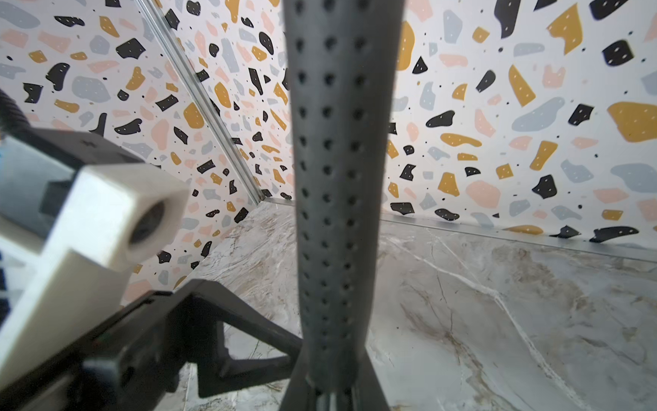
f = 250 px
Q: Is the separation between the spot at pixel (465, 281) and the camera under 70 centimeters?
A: Yes
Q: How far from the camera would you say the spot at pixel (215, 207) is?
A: ~81.8 centimeters
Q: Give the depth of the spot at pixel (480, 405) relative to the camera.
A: ~30.6 centimeters
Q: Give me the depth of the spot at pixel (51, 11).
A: ~51.4 centimeters
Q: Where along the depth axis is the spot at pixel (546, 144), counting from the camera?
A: ~37.9 centimeters
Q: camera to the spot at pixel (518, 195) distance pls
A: ~44.5 centimeters
